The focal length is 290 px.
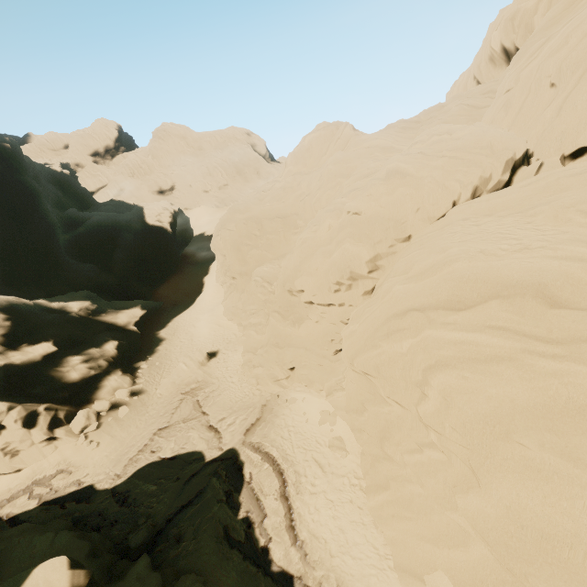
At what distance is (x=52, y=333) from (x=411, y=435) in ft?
92.9

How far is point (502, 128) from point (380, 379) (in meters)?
15.3

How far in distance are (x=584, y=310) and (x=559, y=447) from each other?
3.12 m

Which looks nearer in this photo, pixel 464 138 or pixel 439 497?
pixel 439 497

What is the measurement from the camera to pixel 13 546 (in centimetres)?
1329

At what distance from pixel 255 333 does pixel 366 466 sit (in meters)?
14.1

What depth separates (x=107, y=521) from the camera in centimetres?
1502

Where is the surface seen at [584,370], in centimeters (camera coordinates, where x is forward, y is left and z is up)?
(630, -626, -165)

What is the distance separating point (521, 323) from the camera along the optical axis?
288 inches

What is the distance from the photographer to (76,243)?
141 ft

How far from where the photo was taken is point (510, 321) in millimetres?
7426

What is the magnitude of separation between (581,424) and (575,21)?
18.1 m

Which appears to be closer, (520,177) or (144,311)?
(520,177)

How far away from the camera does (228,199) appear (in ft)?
250

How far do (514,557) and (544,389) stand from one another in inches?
156

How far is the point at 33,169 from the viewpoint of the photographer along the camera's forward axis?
135 ft

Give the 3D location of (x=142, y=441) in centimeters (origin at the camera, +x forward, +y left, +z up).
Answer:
(1956, 1006, -987)

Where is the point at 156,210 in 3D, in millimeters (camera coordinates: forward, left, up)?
(46000, 21491, 13009)

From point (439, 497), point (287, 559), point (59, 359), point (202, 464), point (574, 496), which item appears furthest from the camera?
point (59, 359)

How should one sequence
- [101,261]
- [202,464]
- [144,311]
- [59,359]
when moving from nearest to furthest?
[202,464] → [59,359] → [144,311] → [101,261]

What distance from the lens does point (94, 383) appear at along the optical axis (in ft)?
77.0

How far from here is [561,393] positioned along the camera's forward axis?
641 centimetres
